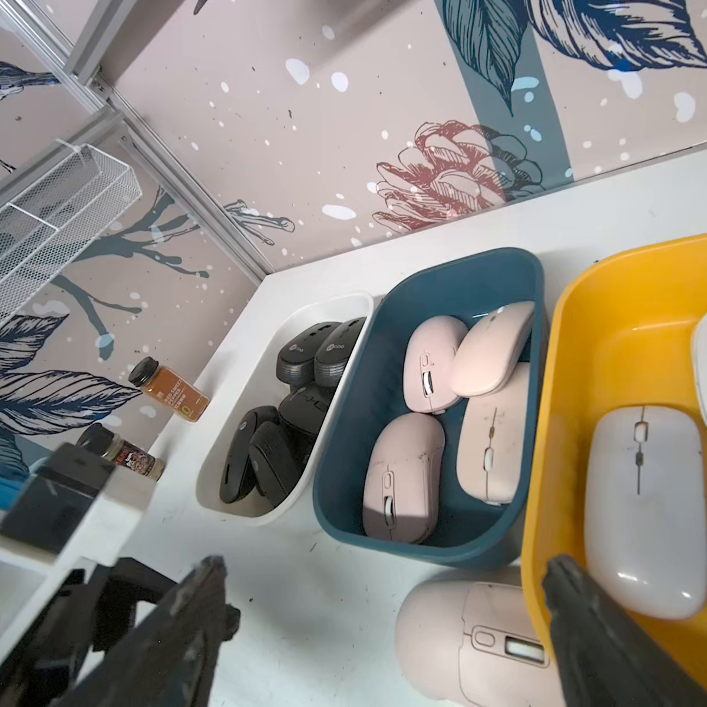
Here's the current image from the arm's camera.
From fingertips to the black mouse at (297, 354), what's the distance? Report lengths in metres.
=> about 0.360 m
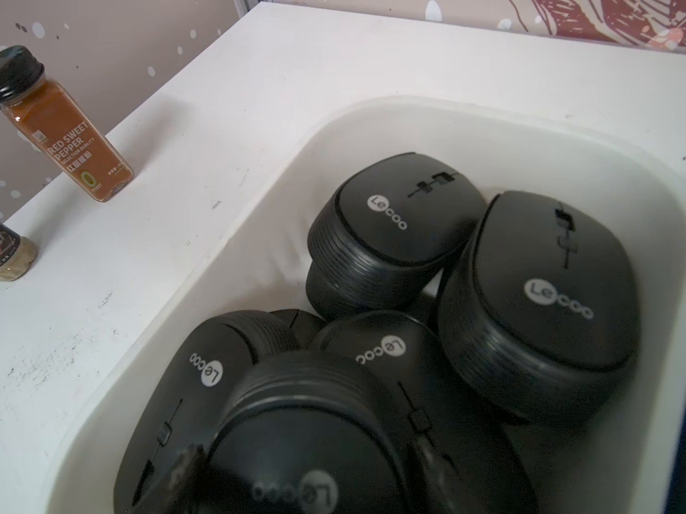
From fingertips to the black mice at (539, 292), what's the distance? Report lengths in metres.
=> about 0.092 m
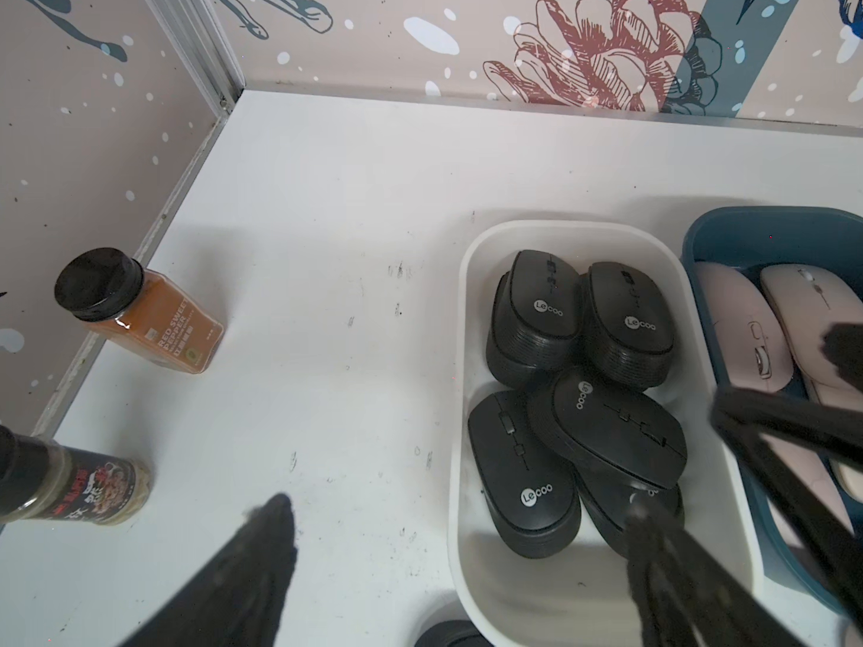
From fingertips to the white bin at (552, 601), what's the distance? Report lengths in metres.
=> about 0.210 m
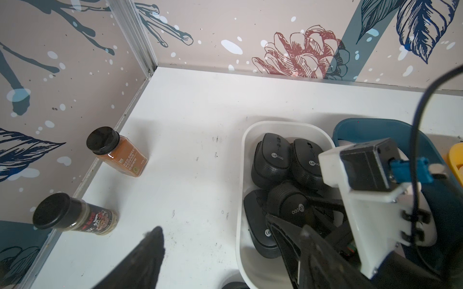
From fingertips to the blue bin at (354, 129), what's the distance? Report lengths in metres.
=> about 0.345 m
